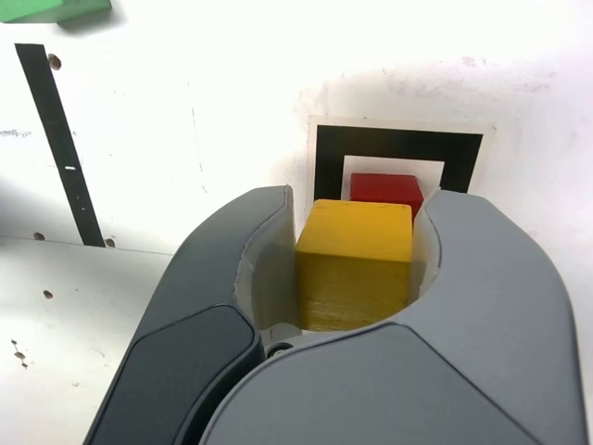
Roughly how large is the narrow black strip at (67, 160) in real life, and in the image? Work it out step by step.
Real size ~ 14.8 cm
Opposite edges: (28, 44), (97, 246)
Size in pixels = sqrt((97 - 28)**2 + (246 - 44)**2) = 213 px
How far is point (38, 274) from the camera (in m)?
0.323
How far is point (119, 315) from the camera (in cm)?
33.5
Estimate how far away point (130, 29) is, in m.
0.209
